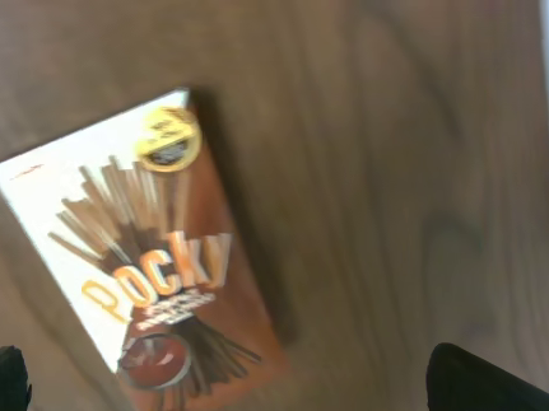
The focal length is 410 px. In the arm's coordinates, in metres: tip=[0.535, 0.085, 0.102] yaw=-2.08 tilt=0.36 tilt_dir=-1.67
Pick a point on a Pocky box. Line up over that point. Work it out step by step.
Pocky box: at (140, 253)
Spot straight below the gripper: (154, 255)
Offset right in the image: about -0.005 m
Offset up in the image: about 0.002 m
Image right, in the arm's axes = (cos(yaw), sin(yaw)) = (cos(-2.08), sin(-2.08)) = (-0.487, -0.873)
Image up, in the arm's axes = (-sin(yaw), cos(yaw)) = (0.873, -0.487)
Move = offset right * image right + offset up * image up = -0.005 * (-0.487, -0.873) + 0.002 * (0.873, -0.487) = (0.004, 0.003) m
Target = tip + move = (0.535, 0.085) + (0.004, 0.003) = (0.539, 0.088) m
Distance to move = sqrt(0.004^2 + 0.003^2) = 0.005 m
Lined up before moving (within 0.02 m)? 0.005 < 0.02, so yes
